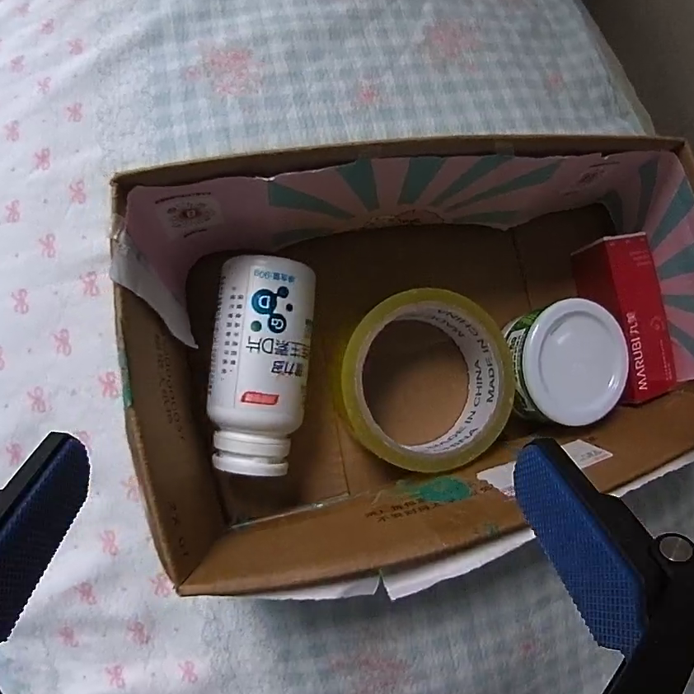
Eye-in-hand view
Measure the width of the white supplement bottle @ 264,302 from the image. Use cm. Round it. About 5 cm.
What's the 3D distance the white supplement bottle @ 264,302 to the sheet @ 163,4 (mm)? About 255 mm.
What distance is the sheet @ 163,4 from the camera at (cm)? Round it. About 33 cm.
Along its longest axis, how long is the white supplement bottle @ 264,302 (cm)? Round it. About 11 cm.
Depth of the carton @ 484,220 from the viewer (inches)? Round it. About 12 in.
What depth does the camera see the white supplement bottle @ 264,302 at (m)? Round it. About 0.24 m.
